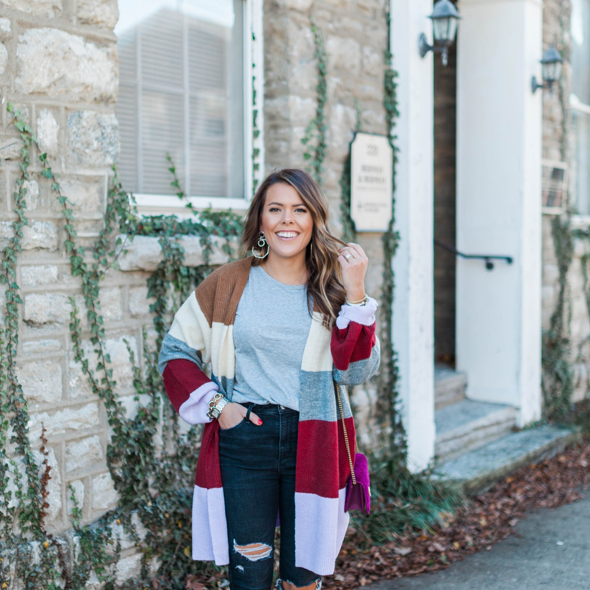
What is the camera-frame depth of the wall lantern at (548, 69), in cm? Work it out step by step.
Edges: (554, 47), (534, 93)
True size across the view ≈ 35.5 cm
Apparent size = √((554 - 534)² + (93 - 47)²) = 50 px
Focal length ≈ 960 px
Depth = focal length × true size / apparent size = 960 × 35.5 / 50 = 681.6 cm
